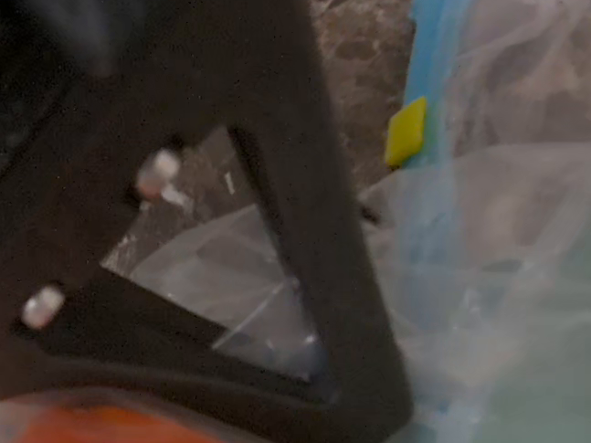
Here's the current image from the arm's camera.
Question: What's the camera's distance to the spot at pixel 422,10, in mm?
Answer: ~190 millimetres.

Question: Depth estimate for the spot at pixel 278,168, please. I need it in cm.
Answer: ~7.4 centimetres.

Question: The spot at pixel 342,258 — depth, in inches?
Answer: ~3.4 inches.

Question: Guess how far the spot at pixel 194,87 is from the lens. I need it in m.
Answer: ~0.063 metres.

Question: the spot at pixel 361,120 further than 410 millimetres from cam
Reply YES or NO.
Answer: NO.

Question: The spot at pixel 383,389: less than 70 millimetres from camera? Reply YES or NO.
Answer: NO.

